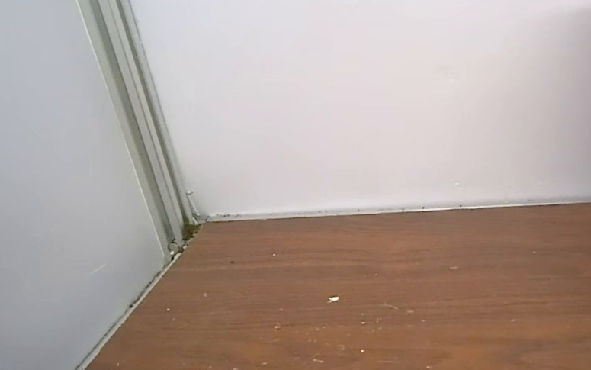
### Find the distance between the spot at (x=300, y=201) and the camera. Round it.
55 centimetres

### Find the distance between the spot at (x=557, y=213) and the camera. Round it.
42 centimetres

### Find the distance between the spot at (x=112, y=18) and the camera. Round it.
50 centimetres

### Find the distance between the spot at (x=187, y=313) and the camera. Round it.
39 centimetres

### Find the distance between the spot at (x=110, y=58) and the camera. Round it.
50 centimetres

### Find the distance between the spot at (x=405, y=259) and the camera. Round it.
40 centimetres

